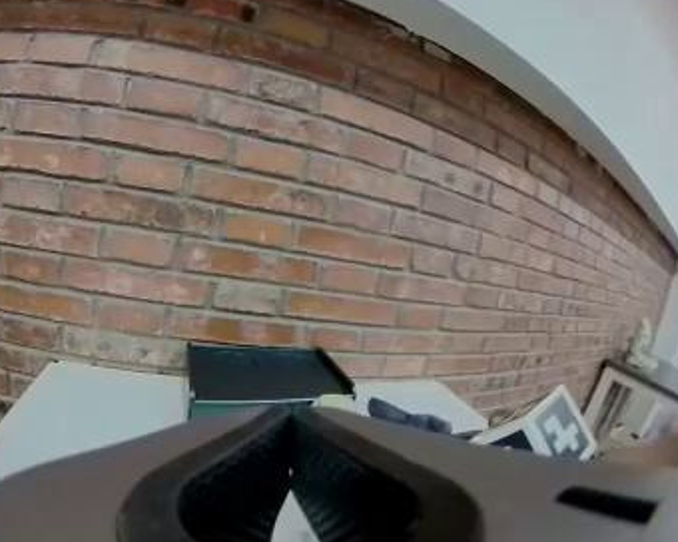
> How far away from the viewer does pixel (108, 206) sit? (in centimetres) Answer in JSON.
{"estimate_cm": 36.4}
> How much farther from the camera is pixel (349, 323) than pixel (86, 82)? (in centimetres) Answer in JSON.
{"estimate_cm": 27.0}
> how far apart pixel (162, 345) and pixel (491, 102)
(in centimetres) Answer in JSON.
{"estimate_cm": 83.1}
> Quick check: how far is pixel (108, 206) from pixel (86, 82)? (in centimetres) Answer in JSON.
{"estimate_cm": 20.0}
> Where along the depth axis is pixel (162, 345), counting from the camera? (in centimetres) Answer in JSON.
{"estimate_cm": 44.4}
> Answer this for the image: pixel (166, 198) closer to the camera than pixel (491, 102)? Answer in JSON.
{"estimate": true}
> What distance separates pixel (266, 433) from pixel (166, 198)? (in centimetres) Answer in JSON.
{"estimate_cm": 42.3}
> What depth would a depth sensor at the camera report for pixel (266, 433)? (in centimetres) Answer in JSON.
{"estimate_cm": 8.8}
